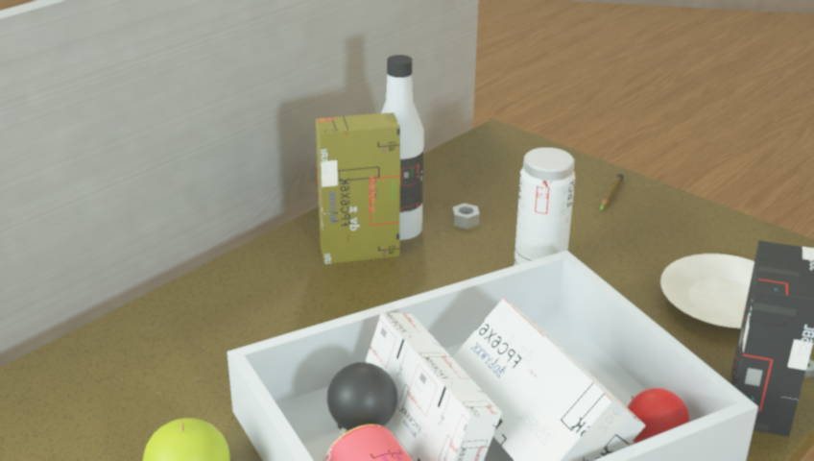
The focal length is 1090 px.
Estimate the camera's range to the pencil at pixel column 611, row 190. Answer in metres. About 1.48 metres.
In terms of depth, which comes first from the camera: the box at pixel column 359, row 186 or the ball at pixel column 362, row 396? The ball.
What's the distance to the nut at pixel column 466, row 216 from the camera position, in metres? About 1.40 metres.
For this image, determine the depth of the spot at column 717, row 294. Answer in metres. About 1.28 metres.
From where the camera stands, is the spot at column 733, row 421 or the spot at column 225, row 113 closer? The spot at column 733, row 421.
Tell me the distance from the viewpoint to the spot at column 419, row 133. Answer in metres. About 1.32 metres.
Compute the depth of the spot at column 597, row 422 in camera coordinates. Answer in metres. About 0.94 metres.
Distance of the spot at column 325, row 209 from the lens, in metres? About 1.29 metres.
